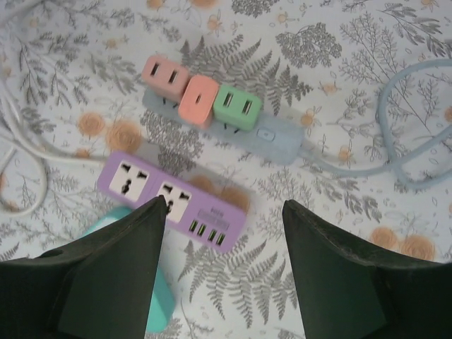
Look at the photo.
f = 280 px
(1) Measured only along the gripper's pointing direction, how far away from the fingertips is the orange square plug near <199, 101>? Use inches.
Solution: 5.0 in.
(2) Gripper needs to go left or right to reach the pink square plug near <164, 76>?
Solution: Left.
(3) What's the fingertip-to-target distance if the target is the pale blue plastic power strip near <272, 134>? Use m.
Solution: 0.158 m.
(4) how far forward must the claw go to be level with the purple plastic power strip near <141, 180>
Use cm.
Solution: 9.6 cm.
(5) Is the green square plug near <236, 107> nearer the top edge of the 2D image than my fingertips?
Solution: Yes.
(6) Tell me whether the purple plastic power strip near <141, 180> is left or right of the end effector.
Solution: Left.
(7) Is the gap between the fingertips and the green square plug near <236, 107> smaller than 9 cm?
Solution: No.
